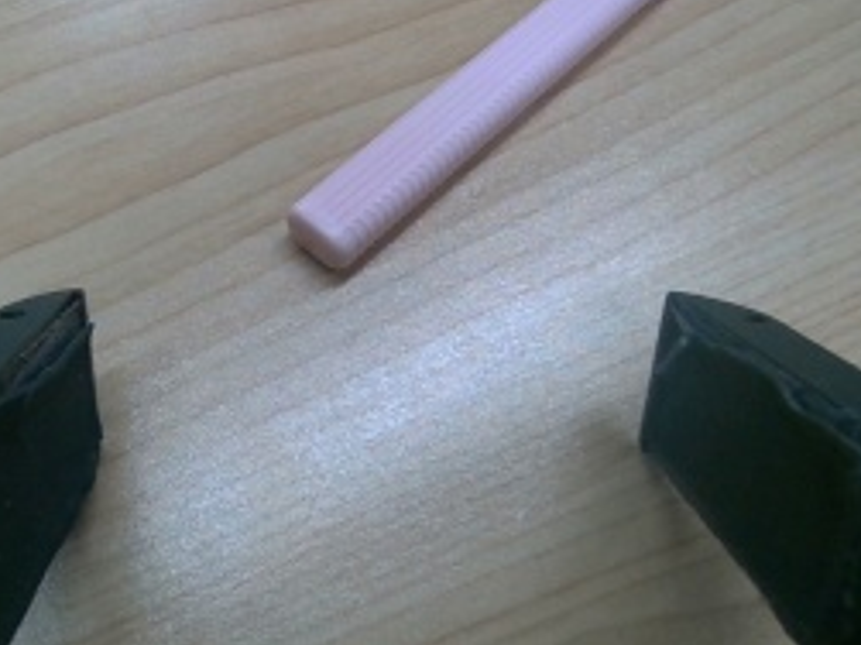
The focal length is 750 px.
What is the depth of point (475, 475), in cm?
10.4
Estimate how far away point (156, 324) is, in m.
0.11
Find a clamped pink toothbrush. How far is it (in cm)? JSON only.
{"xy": [392, 173], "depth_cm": 11.6}
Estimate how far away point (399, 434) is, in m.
0.11
